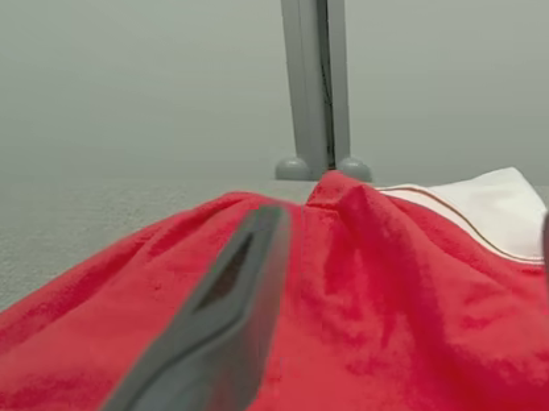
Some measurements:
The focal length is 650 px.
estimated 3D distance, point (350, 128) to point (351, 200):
41.8 cm.
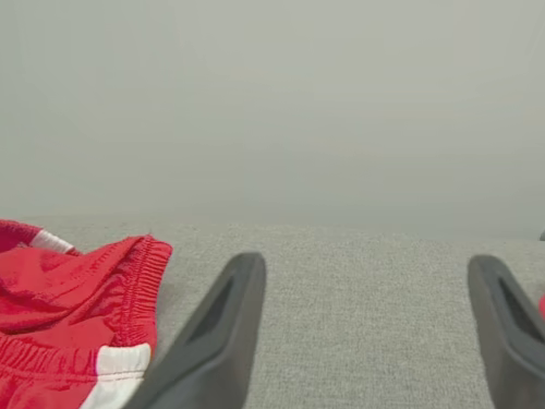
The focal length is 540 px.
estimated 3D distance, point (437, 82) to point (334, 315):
41.9 cm.
